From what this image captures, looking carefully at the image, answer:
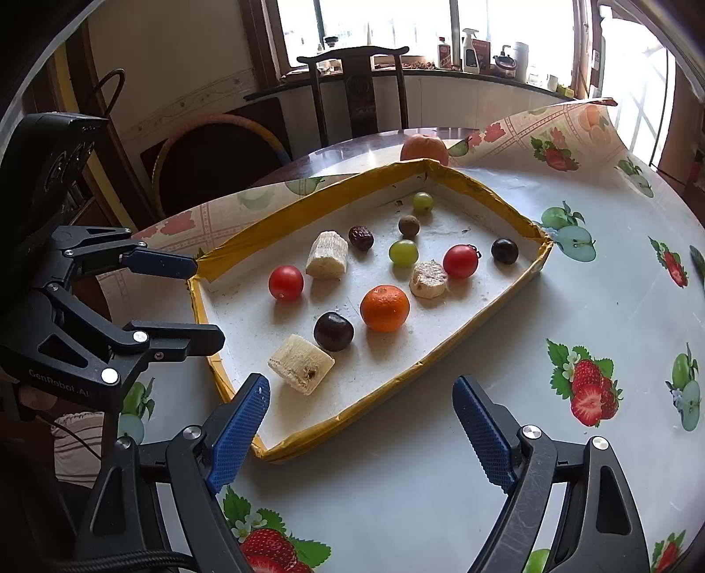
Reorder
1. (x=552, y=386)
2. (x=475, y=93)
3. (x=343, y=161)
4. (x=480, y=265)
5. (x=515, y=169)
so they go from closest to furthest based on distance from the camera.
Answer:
1. (x=552, y=386)
2. (x=480, y=265)
3. (x=515, y=169)
4. (x=343, y=161)
5. (x=475, y=93)

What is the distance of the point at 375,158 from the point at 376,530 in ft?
1.84

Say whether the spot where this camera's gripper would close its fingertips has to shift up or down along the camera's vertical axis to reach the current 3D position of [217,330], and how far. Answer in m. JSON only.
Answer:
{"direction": "up", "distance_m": 0.022}

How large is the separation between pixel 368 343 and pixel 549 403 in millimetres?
149

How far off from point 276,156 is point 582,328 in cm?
130.8

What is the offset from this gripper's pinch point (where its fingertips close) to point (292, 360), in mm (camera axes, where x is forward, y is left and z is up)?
(27, 41, 2)

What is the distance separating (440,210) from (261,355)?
24.3 centimetres

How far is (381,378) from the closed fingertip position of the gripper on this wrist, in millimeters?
57

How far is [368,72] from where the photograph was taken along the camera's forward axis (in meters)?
0.82

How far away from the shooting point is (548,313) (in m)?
0.20

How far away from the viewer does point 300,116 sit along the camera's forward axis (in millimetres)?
975

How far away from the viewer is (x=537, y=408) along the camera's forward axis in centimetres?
15.6

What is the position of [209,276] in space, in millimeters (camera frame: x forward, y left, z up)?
(234, 146, 26)

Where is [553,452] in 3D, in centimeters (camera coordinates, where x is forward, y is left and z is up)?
(5.8, -6.0, -4.6)

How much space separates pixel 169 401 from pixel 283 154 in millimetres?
1221

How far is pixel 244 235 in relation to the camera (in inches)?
9.31

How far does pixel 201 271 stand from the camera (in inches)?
8.84

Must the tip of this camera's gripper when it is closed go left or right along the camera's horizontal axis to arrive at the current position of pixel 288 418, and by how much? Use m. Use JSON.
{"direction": "left", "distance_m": 0.049}

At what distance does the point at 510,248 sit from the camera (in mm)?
225

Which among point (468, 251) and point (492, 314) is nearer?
point (492, 314)

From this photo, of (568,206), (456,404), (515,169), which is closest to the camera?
(456,404)

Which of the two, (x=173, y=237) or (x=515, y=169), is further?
(x=515, y=169)

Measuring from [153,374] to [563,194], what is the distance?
1.816 ft

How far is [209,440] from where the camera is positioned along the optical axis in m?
0.07

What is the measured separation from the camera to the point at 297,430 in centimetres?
16.4

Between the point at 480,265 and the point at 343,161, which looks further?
the point at 343,161

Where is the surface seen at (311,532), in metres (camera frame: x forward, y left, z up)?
(0.119, 0.029, -0.139)
